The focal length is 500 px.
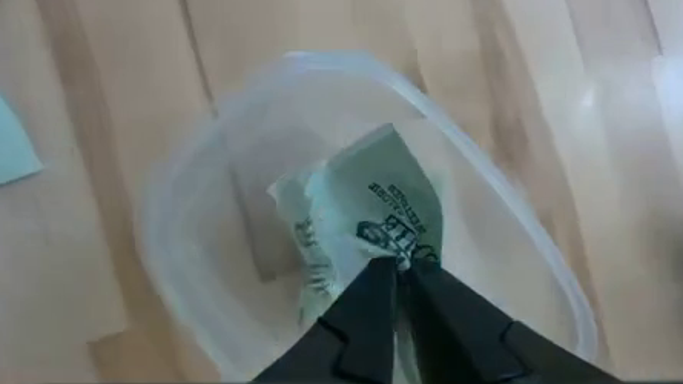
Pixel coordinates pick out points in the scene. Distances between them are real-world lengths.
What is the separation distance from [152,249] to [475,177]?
0.129m

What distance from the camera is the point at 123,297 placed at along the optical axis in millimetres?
164

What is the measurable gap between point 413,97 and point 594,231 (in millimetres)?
108

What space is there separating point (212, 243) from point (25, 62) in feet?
0.269

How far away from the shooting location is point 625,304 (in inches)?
9.02

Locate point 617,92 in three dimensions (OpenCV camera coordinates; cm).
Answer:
(13.7, -4.9, 24.1)

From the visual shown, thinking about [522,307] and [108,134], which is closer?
[108,134]

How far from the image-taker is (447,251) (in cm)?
20.2

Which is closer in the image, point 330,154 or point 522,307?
point 330,154

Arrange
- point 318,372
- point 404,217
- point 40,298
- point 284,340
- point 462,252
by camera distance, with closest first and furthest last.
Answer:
point 318,372 → point 404,217 → point 40,298 → point 284,340 → point 462,252

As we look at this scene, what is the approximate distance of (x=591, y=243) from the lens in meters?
0.226

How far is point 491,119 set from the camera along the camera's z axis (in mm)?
217

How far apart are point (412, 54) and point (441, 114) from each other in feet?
0.090

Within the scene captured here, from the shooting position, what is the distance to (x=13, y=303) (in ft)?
0.508

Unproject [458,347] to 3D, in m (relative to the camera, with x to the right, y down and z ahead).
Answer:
(0.017, 0.023, 0.071)

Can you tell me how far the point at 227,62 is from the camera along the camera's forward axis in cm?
18.3

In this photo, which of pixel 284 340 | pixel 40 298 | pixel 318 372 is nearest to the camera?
pixel 318 372

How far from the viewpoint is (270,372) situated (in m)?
0.062

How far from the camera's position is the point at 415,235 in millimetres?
113

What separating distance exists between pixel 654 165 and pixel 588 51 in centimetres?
6.7

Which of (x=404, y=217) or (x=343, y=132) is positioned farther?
(x=343, y=132)

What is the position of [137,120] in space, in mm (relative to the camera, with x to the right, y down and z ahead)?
(-68, -24, 172)

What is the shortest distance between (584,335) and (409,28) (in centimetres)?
15.7
